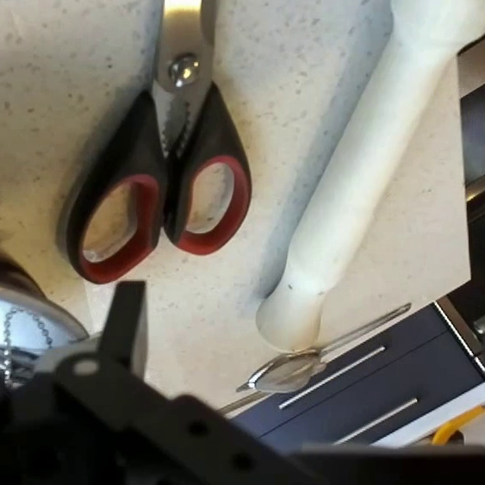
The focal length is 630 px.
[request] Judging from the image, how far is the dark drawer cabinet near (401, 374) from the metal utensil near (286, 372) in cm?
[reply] Somewhere around 118 centimeters.
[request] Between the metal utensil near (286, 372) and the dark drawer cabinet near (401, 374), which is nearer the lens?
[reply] The metal utensil is closer to the camera.
